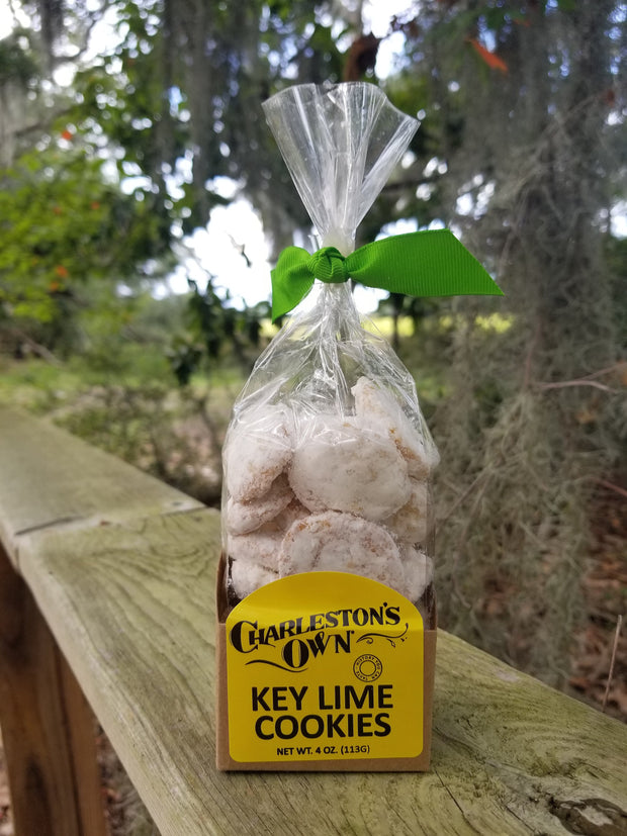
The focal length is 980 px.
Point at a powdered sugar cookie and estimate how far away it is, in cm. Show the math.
Position in the image: (341, 548)
Endpoints: (283, 541), (398, 556)
Apparent size = √((398 − 283)² + (556 − 541)²) = 116 px
Actual size ≈ 4.0 cm
Distance from the camera = focal length × actual size ÷ apparent size = 980 × 4.0 ÷ 116 = 33.8 cm
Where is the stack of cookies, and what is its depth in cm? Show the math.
Position in the image: (329, 493)
Endpoints: (226, 499), (428, 489)
Apparent size = √((428 − 226)² + (499 − 489)²) = 202 px
Actual size ≈ 7.0 cm
Distance from the camera = focal length × actual size ÷ apparent size = 980 × 7.0 ÷ 202 = 34.0 cm
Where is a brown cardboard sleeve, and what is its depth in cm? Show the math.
Position in the image: (315, 764)
Endpoints: (217, 691), (430, 744)
Apparent size = √((430 − 217)² + (744 − 691)²) = 219 px
Actual size ≈ 7.6 cm
Distance from the camera = focal length × actual size ÷ apparent size = 980 × 7.6 ÷ 219 = 34.0 cm
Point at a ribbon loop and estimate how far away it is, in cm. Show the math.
Position in the image: (383, 268)
Endpoints: (272, 276), (478, 264)
Apparent size = √((478 − 272)² + (276 − 264)²) = 206 px
Actual size ≈ 7.7 cm
Distance from the camera = focal length × actual size ÷ apparent size = 980 × 7.7 ÷ 206 = 36.6 cm
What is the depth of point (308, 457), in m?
0.33
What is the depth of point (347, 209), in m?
0.40
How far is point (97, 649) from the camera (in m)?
0.42
